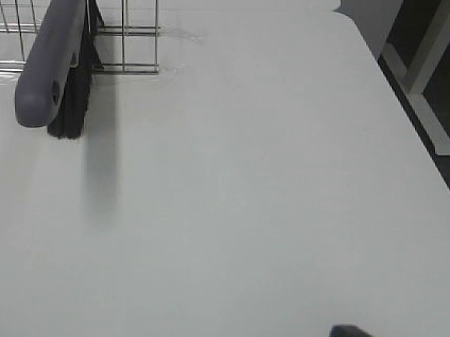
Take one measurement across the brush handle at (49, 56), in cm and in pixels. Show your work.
Real size ≈ 3.2 cm
Opposite edges: (31, 49), (71, 65)
Apparent size = √((71 − 31)² + (65 − 49)²) = 43 px
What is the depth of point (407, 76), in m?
1.68
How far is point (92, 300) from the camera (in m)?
0.40
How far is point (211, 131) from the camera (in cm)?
53.6
